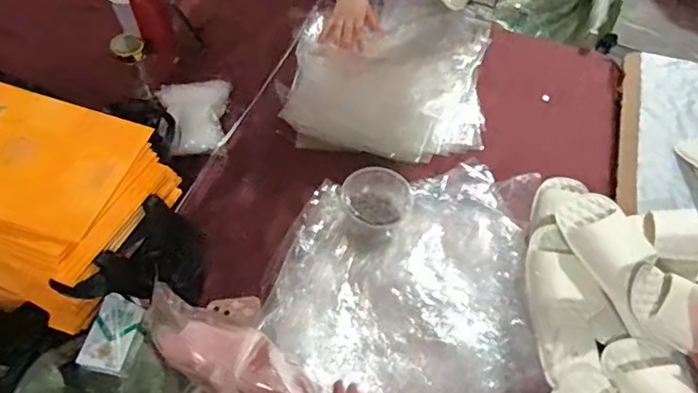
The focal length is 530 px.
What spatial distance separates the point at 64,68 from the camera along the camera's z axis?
45.26 inches

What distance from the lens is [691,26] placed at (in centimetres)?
203.5

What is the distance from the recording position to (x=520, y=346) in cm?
77.7

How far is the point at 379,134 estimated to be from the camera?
1066mm

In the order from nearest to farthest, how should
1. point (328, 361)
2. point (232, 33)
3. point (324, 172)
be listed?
1. point (328, 361)
2. point (324, 172)
3. point (232, 33)

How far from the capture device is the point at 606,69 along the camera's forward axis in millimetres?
1114

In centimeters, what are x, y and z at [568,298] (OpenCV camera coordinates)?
(32.9, 15.3, 78.4)

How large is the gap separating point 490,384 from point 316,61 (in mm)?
659

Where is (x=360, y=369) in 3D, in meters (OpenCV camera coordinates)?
(0.016, 0.235, 0.714)

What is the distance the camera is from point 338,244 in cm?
83.8

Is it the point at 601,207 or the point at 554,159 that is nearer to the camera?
the point at 601,207

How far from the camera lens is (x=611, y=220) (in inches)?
31.61

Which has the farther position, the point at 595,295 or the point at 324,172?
the point at 324,172

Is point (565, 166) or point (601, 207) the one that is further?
point (565, 166)

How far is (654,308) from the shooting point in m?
0.763

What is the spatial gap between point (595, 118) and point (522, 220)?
1.116ft

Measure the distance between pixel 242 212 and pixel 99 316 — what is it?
0.910 ft

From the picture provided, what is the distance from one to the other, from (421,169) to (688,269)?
1.455ft

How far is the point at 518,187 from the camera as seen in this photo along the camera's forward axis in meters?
0.846

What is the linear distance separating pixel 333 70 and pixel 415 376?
23.75 inches

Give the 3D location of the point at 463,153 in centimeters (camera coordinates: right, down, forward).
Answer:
(21.1, -7.9, 96.8)

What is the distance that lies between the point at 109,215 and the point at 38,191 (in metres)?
0.098

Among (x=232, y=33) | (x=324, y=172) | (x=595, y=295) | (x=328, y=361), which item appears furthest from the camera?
(x=232, y=33)
